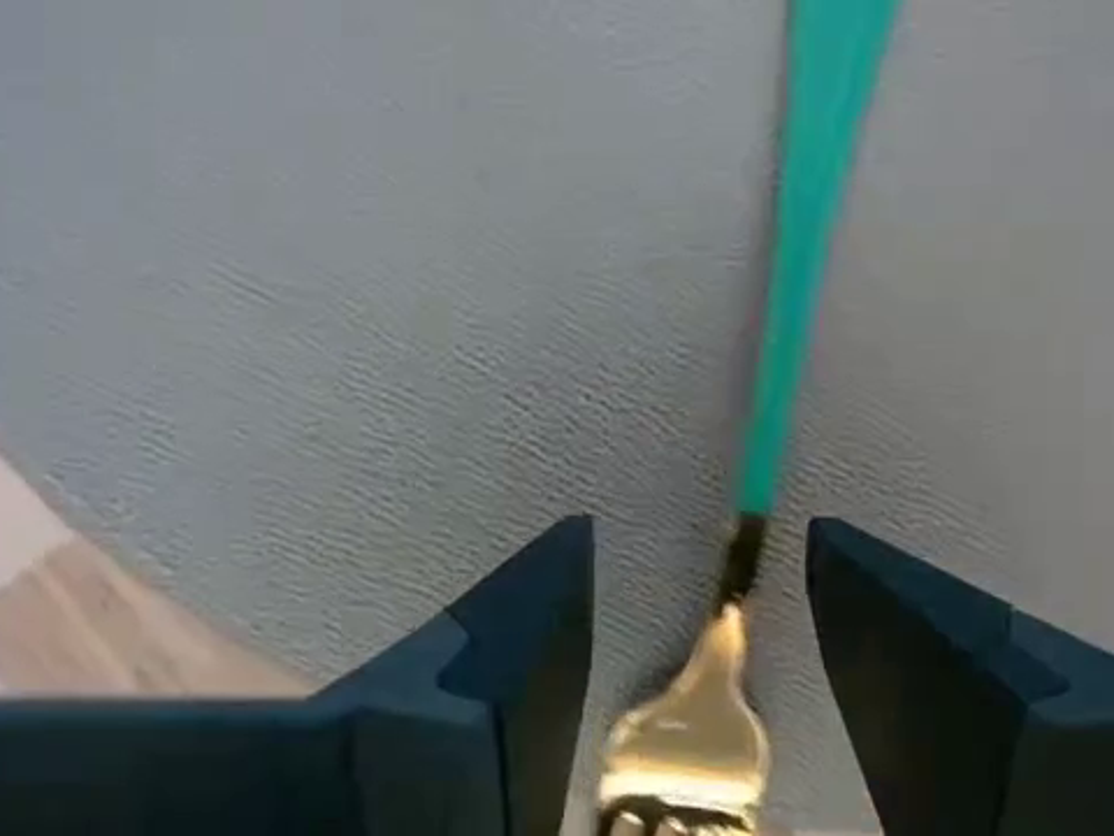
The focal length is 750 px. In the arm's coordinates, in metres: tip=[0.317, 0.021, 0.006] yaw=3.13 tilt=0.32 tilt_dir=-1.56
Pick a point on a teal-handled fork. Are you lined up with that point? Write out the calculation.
Teal-handled fork: at (790, 349)
Spot straight below the gripper: (708, 543)
Offset right in the image ≈ 0.013 m
Offset up in the image ≈ 0.031 m
Image right, in the arm's axes = (cos(yaw), sin(yaw)) = (cos(3.13), sin(3.13)) = (-1.000, 0.012)
Image up, in the arm's axes = (-sin(yaw), cos(yaw)) = (-0.012, -1.000)
Move = offset right × image right + offset up × image up = 0.013 × (-1.000, 0.012) + 0.031 × (-0.012, -1.000) = (-0.013, -0.031) m
New position = tip + move = (0.317, 0.021) + (-0.013, -0.031) = (0.304, -0.010) m
Distance to move = √((-0.013)² + (-0.031)²) = 0.034 m
Lined up (within 0.02 m)? 0.034 ≥ 0.02, so no
